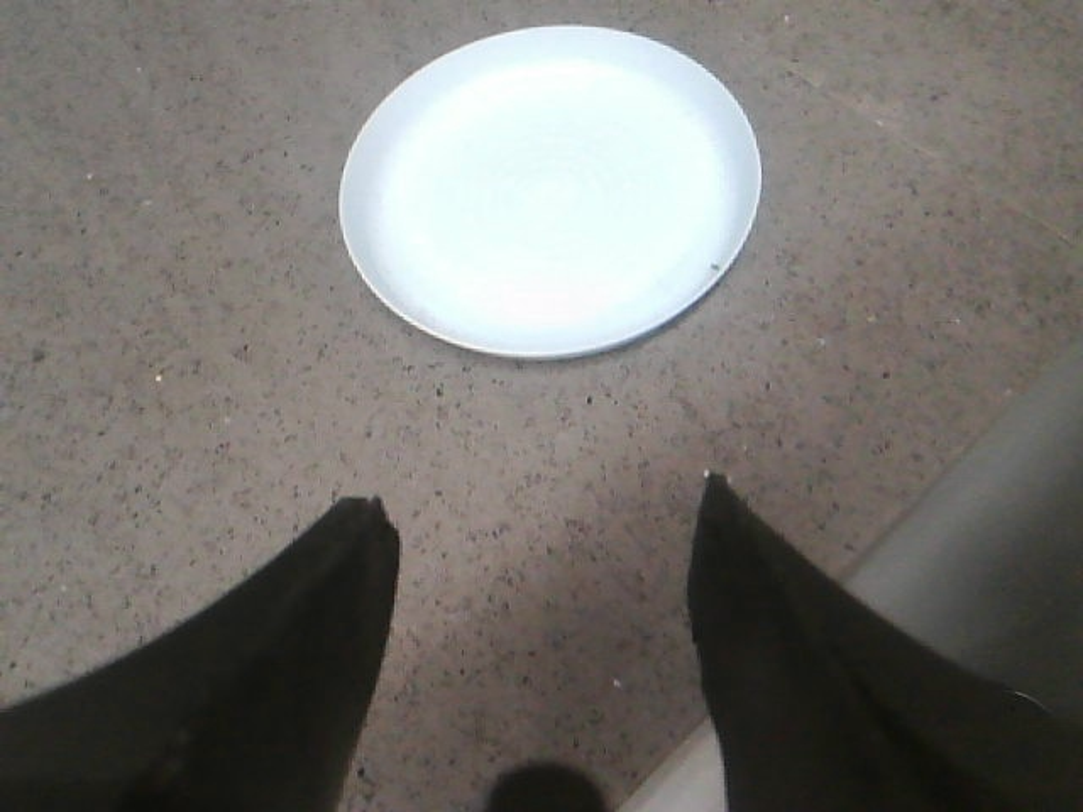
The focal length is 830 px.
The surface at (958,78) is 0.0in above the countertop.
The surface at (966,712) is 8.6in above the countertop.
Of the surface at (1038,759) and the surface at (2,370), the surface at (2,370) is lower.
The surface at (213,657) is 8.7in above the countertop.
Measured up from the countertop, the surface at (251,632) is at 8.6in.
